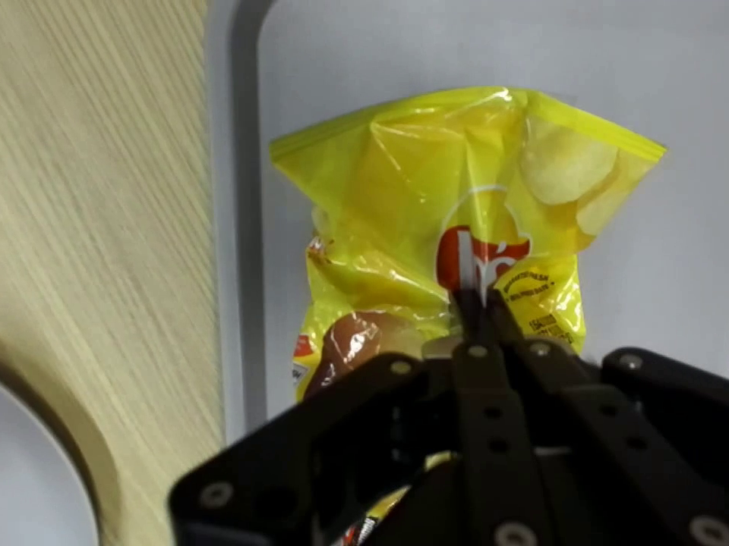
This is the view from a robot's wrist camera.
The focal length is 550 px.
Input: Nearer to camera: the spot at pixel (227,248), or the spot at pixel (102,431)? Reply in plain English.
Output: Comparing how far the spot at pixel (227,248) and the spot at pixel (102,431) are from the camera, the nearer is the spot at pixel (227,248).
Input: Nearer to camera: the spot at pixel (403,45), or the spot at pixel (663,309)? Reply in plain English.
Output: Comparing how far the spot at pixel (403,45) and the spot at pixel (663,309) are from the camera, the nearer is the spot at pixel (403,45).
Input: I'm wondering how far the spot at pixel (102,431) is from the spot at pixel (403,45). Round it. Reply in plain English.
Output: A straight line from the spot at pixel (403,45) to the spot at pixel (102,431) would be 0.26 metres long.
